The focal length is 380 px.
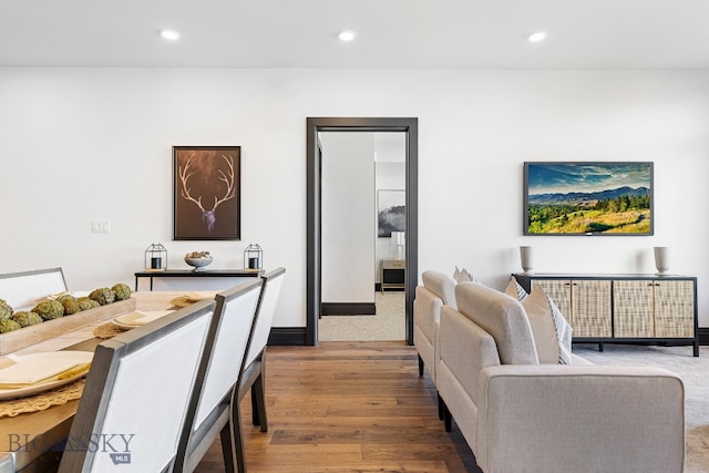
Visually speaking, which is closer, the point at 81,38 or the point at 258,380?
the point at 258,380

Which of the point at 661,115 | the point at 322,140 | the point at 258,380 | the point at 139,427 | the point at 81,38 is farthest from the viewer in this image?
the point at 322,140

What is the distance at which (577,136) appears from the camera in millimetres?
3707

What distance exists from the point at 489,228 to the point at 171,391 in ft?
11.0

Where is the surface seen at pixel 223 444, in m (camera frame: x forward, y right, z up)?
(1.50, -0.51, -0.82)

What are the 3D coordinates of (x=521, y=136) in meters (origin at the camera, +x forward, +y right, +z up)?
(3.71, 1.61, 0.96)

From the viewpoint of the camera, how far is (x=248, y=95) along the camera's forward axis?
144 inches

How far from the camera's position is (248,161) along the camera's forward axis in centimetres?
366

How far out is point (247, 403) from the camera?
2.47 meters

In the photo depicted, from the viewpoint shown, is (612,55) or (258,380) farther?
(612,55)

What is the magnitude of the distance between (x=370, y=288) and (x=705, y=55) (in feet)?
13.4

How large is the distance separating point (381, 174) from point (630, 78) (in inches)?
184

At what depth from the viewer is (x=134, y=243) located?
3.62 m

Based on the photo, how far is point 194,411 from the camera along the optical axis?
110 centimetres

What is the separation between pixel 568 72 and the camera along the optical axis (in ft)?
12.2

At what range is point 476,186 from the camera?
3.71 m

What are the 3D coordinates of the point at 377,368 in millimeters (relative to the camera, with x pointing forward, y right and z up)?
(3037, 180, -1044)

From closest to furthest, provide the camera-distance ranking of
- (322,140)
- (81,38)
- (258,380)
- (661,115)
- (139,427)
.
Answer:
(139,427) → (258,380) → (81,38) → (661,115) → (322,140)

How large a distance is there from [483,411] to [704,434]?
5.24 feet

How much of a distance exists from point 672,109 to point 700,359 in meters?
2.32

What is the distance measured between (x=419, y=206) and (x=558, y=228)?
1370 millimetres

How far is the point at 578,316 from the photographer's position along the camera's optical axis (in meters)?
3.35
